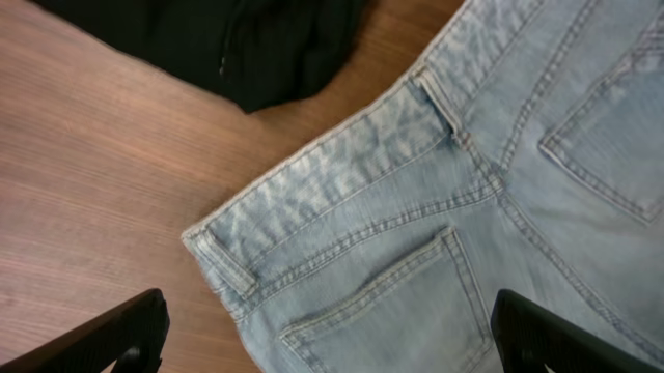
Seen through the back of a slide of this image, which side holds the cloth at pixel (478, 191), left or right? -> Left
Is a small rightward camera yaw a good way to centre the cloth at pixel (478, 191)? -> Yes
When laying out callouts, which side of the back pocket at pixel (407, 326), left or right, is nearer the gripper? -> Left
